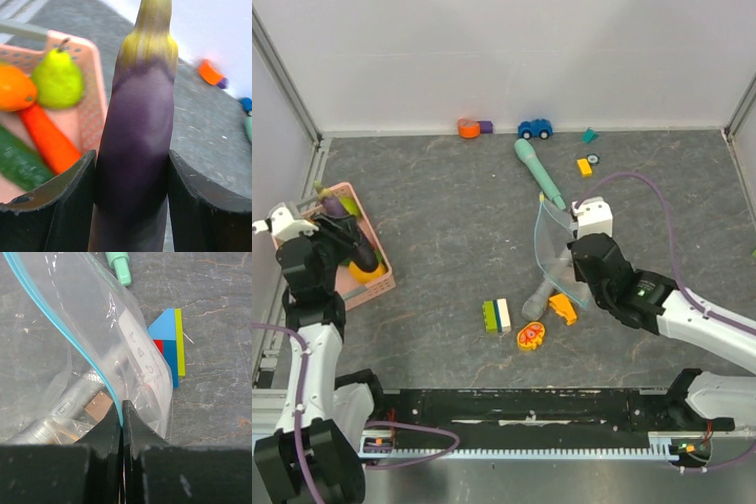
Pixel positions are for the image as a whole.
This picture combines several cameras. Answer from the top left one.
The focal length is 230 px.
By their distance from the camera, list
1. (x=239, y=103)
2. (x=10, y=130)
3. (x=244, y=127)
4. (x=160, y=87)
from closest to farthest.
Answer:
(x=160, y=87) < (x=10, y=130) < (x=244, y=127) < (x=239, y=103)

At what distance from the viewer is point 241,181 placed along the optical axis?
0.483 m

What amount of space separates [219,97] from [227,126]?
0.263 feet

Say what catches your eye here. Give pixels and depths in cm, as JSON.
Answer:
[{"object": "purple eggplant", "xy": [135, 130], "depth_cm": 11.6}, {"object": "pear", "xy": [58, 79], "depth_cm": 28.5}, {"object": "orange carrot", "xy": [47, 140], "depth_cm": 27.7}]

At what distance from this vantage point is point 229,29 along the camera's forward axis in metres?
0.503

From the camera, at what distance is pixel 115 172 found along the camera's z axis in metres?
0.119

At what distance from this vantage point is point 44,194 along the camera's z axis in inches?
3.12

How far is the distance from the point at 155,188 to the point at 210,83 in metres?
0.515

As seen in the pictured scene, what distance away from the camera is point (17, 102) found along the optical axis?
0.836 feet

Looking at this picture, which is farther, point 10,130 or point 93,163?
point 10,130

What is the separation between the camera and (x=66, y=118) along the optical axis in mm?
339

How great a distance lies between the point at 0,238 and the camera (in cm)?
4.6

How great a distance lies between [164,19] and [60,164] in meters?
0.208

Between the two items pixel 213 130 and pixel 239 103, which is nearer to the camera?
pixel 213 130

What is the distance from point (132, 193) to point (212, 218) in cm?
6.1

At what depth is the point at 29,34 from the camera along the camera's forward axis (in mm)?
280

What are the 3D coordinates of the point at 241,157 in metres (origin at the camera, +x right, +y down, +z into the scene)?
(0.272, 0.073, 0.519)

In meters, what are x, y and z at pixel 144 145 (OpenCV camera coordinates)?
(0.010, 0.010, 0.116)
